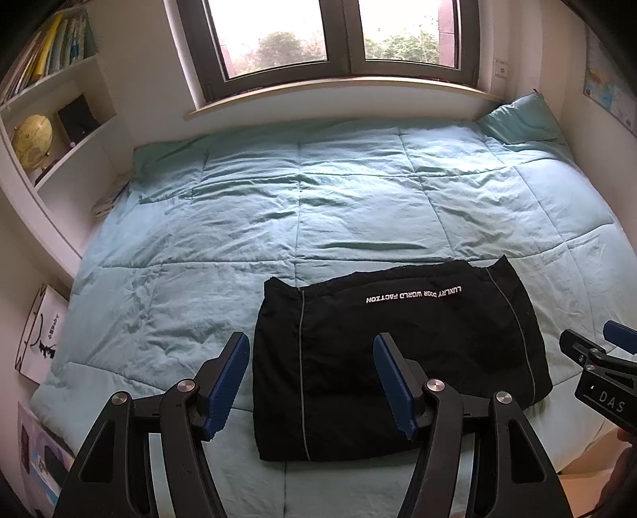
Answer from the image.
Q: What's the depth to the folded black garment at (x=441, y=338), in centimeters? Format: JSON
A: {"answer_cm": 34.0}
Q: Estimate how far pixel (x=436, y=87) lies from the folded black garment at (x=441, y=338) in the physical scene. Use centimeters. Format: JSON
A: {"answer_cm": 93.5}
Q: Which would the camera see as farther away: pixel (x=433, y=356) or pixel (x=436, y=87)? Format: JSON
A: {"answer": "pixel (x=436, y=87)"}
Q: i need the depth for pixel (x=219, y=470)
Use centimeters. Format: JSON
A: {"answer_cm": 29.3}
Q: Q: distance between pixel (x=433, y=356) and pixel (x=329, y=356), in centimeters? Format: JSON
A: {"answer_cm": 16.1}
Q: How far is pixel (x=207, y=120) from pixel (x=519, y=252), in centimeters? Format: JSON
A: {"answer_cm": 117.7}
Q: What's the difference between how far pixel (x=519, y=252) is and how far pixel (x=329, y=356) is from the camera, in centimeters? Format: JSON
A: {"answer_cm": 13.2}
